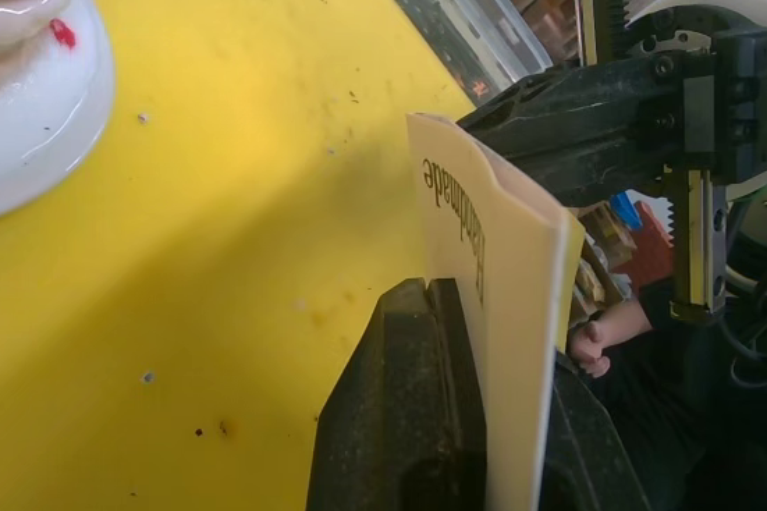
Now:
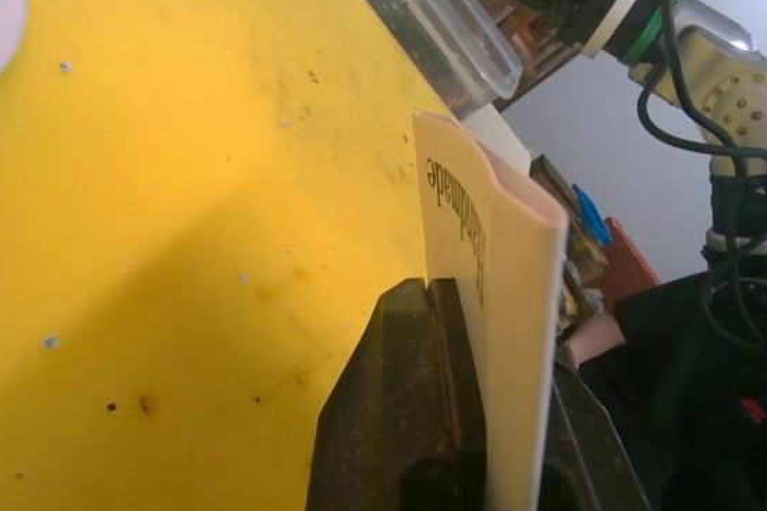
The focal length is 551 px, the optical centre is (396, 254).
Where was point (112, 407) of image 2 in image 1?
[199, 432]
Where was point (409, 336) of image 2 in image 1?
on the gripper
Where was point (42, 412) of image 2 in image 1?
[148, 440]
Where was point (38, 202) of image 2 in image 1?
[130, 252]
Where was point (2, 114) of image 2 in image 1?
[96, 172]
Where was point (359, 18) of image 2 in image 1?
[394, 27]
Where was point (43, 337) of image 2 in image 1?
[142, 373]
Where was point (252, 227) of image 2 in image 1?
[305, 256]
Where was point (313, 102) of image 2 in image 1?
[354, 123]
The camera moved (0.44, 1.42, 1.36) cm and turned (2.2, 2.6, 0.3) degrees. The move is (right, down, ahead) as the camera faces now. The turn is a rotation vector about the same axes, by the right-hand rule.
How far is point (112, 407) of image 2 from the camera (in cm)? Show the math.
Same point in image 1: (199, 432)
Lens distortion: small
With the camera's turn undone = (199, 432) rotated by (-2.2, -2.6, -0.3) degrees = (168, 460)
Disparity in x = 168 - 112 = 56 px
Pixels from centre = 168 - 396 = -228 px
Depth = (focal length × move right - pixels from centre × move ahead) / disparity = (551 × 0.44 - (-228) × 1.36) / 56 = (242.44 - (-310.08)) / 56 = 552.52 / 56 = 9.9 cm
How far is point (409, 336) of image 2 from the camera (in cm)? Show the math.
Same point in image 1: it moves with the camera, so can't triangulate
Depth ≈ 7.2 cm
